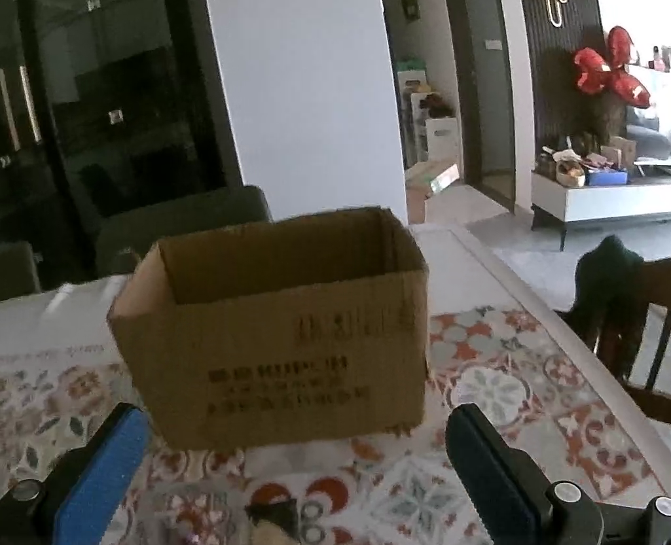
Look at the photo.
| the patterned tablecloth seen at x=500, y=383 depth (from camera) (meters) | 0.353 |
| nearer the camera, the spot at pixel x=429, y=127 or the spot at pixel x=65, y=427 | spot at pixel x=65, y=427 |
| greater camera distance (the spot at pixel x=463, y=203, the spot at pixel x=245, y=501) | spot at pixel x=463, y=203 |
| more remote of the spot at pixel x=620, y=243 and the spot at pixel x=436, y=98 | spot at pixel x=436, y=98 |
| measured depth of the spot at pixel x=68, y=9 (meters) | 1.075 |
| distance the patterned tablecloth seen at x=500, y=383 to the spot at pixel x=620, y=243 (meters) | 0.256 |
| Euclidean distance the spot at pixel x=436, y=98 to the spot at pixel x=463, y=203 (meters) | 1.171 |
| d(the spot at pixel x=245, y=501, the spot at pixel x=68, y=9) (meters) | 1.758 |
